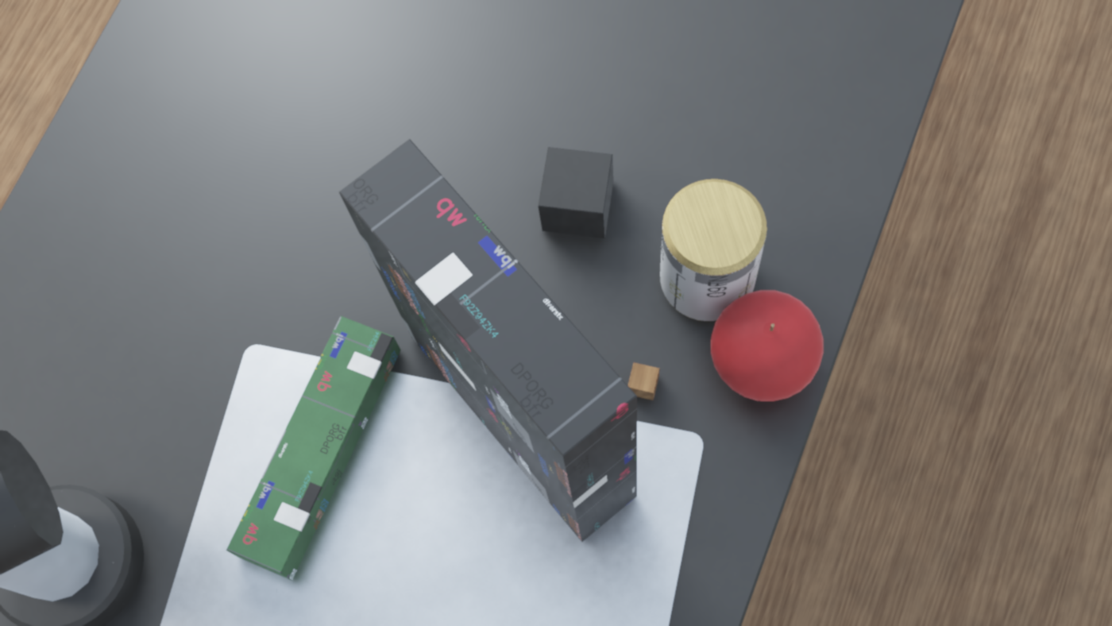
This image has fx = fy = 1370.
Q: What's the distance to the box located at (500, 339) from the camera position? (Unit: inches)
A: About 30.4 in
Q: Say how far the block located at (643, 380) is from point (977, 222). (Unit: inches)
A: About 40.4 in
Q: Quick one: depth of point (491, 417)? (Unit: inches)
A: About 37.6 in
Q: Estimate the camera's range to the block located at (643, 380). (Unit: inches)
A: About 40.6 in
